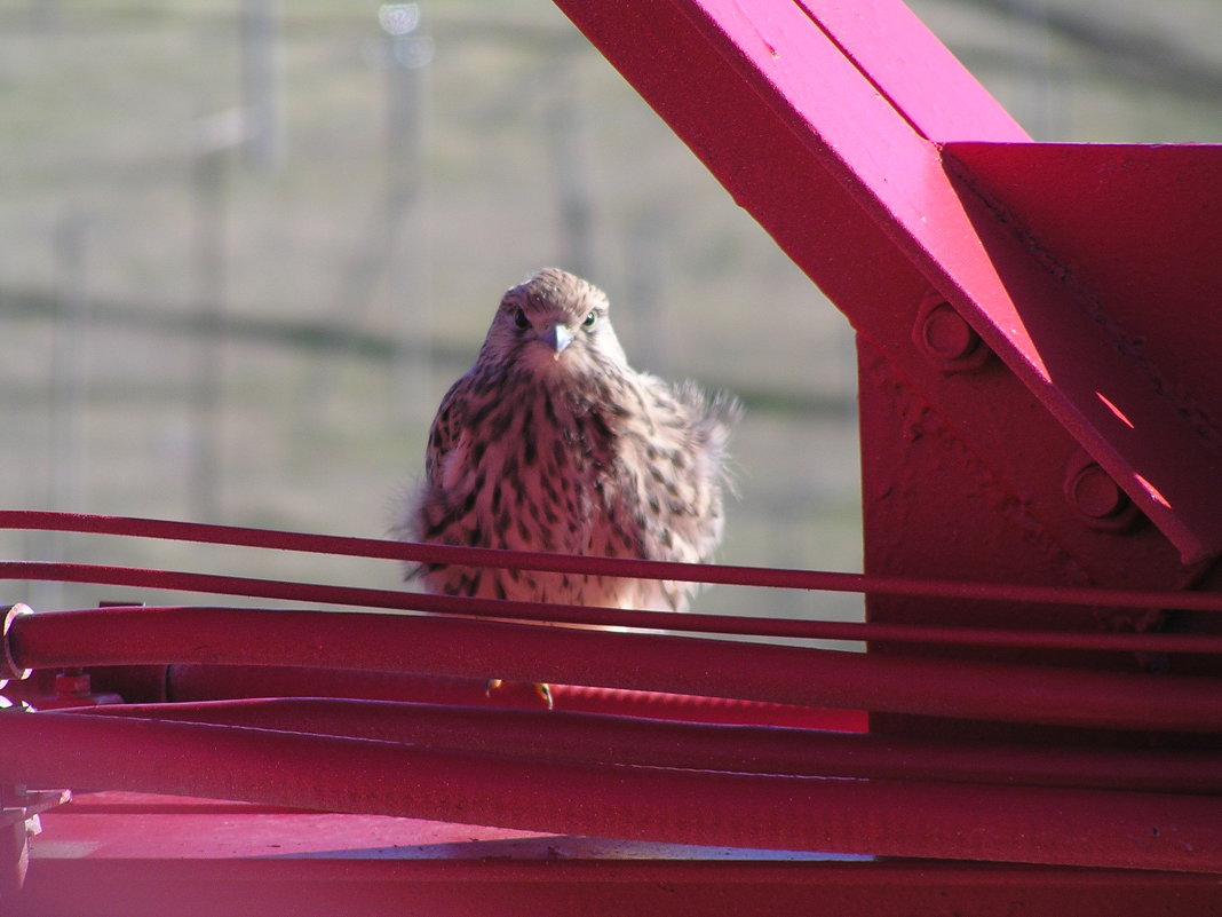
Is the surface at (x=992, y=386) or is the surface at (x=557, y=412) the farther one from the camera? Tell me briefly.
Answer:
I'd go with the surface at (x=557, y=412).
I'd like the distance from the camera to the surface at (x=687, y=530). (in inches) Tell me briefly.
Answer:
Its depth is about 44.4 inches.
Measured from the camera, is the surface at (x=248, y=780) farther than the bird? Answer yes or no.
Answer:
no
